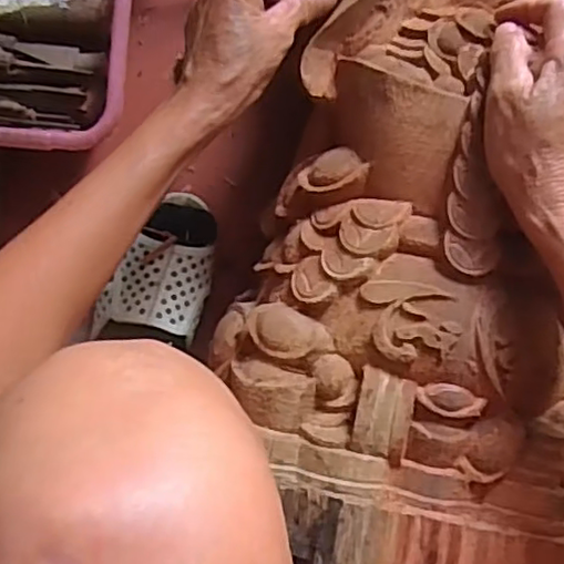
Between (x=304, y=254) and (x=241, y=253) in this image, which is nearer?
(x=304, y=254)

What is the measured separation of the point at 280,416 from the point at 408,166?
16.8 centimetres

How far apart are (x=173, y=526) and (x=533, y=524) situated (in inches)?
12.64

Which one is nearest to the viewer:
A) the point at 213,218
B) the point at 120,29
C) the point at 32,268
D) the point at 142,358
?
the point at 142,358

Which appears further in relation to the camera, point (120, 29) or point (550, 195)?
point (120, 29)

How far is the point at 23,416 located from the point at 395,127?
30.1 centimetres

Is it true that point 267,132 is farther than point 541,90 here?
Yes

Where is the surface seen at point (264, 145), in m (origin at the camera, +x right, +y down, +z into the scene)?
(-0.015, -0.119, 0.602)

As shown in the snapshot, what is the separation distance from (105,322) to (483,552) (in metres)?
0.32

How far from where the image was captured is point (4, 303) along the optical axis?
36.6 cm

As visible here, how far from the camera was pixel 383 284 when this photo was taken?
1.380 ft

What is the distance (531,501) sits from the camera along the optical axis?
0.42 meters

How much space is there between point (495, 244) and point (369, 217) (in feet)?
0.25

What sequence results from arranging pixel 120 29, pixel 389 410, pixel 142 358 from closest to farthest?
pixel 142 358
pixel 389 410
pixel 120 29

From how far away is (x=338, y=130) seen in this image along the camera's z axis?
46.6 cm

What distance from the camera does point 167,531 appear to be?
16.6 cm

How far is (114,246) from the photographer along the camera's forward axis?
0.41m

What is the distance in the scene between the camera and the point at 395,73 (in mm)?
427

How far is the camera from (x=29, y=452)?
0.588ft

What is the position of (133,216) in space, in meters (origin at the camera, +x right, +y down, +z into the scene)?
(-0.088, -0.039, 0.411)

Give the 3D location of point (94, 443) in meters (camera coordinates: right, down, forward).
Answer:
(-0.047, 0.040, 0.177)

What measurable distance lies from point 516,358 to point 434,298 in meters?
0.06

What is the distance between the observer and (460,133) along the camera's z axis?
0.41 metres
